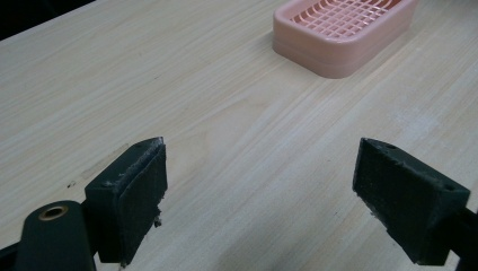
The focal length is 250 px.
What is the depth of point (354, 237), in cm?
13.4
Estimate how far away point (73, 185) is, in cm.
17.9
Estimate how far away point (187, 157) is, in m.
0.180
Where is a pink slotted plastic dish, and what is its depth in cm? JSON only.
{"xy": [319, 38], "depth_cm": 19.0}
